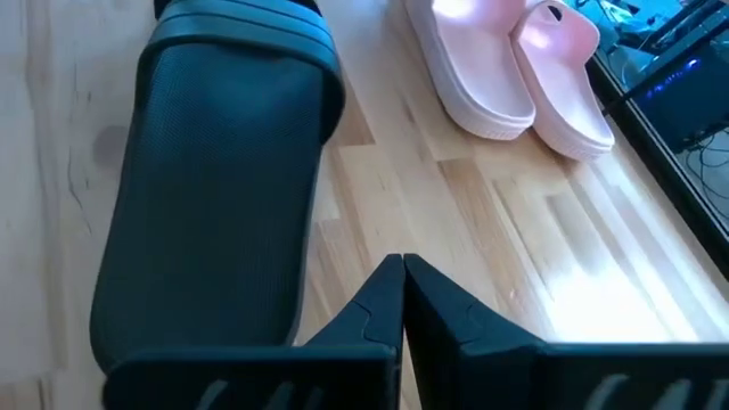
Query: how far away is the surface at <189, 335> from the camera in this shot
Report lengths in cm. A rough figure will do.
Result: Around 14 centimetres.
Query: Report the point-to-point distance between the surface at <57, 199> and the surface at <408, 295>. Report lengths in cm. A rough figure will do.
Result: 18 centimetres or so.
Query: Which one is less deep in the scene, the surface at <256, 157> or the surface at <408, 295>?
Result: The surface at <408, 295> is in front.
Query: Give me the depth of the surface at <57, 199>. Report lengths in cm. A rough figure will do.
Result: The depth is 17 centimetres.
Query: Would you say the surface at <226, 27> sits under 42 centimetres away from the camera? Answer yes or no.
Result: yes
